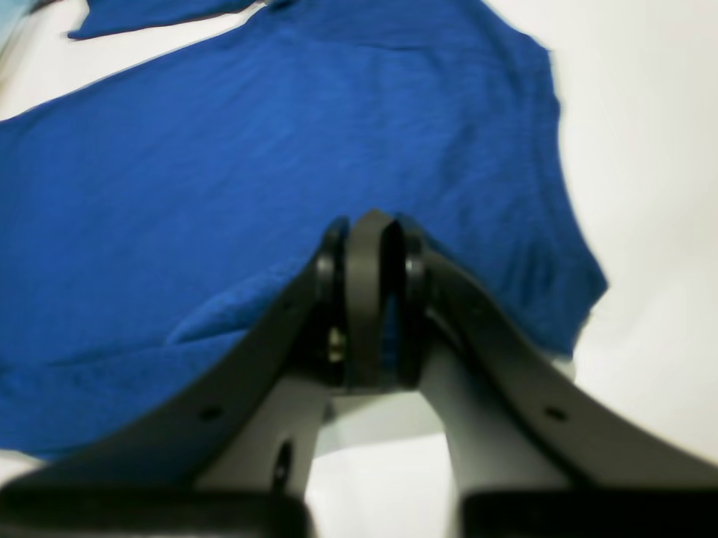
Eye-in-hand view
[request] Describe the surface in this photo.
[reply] It is a plain, smooth white surface.
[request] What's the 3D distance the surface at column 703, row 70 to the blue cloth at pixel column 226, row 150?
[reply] 0.351 m.
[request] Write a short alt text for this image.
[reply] A dark gripper reaches down to a blue cloth spread on a white surface.
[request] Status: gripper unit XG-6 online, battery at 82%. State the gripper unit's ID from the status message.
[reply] XG-6
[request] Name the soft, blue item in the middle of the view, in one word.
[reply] Cloth
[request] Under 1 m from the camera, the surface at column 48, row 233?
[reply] Yep.
